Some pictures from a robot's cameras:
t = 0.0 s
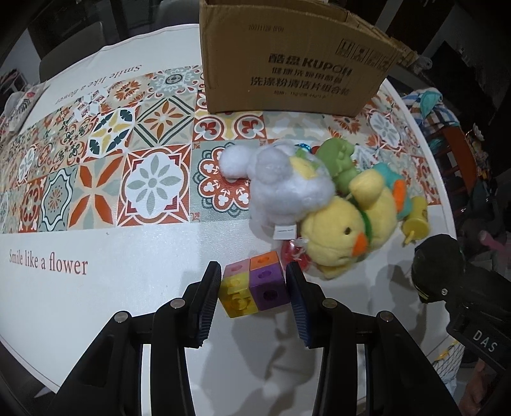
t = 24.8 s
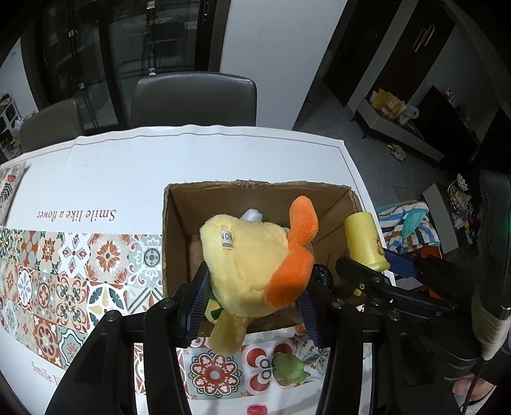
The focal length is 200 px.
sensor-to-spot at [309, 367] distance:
217mm
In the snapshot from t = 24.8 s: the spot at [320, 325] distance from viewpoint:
63mm
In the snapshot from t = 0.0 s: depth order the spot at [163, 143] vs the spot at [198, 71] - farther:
The spot at [198, 71]
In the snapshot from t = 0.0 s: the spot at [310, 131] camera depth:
238mm
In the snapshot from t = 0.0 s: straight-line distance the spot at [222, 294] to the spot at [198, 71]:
299mm
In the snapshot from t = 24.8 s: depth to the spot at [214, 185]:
186mm
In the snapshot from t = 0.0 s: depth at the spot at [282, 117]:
234mm
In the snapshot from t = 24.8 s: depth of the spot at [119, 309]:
190mm
